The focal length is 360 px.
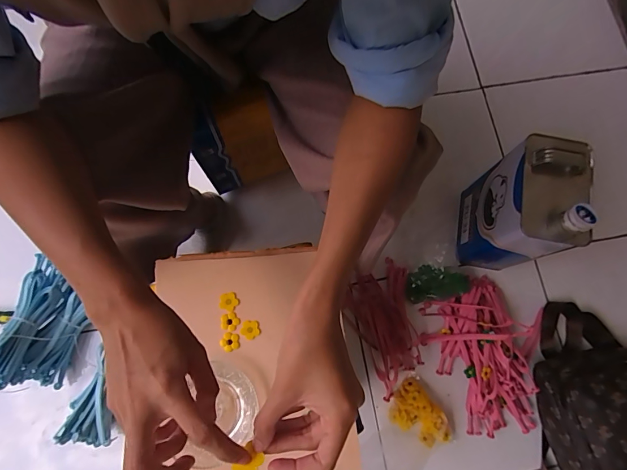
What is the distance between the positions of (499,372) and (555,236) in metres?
0.26

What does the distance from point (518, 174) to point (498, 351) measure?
31.1 centimetres

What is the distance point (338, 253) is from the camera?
277 mm

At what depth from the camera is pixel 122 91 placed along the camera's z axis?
0.37 meters

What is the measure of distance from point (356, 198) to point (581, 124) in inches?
38.07

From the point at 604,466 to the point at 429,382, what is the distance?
274 millimetres

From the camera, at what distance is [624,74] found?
2.750 ft

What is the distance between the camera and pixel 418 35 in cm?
26.1

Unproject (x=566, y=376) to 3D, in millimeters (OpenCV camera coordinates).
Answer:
(426, 239, 587)

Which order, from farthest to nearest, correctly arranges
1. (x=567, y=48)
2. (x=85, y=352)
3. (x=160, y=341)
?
(x=567, y=48) > (x=85, y=352) > (x=160, y=341)

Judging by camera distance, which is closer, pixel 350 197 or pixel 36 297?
pixel 350 197

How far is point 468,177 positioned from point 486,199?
0.626ft

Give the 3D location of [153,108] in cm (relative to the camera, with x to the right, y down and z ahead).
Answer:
(-17.3, -13.8, 40.1)

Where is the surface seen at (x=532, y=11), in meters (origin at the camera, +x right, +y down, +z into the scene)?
(0.613, -0.623, 1.002)

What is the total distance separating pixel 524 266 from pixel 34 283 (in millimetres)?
915

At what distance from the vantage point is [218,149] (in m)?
0.57

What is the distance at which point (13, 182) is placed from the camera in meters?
0.28

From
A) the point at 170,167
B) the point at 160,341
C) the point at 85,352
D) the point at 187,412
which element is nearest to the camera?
the point at 187,412

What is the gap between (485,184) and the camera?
0.65m

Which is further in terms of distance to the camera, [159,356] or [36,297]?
[36,297]

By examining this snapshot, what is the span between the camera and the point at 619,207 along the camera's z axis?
87.6 cm

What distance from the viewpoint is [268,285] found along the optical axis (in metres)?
0.48

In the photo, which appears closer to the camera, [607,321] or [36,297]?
[36,297]
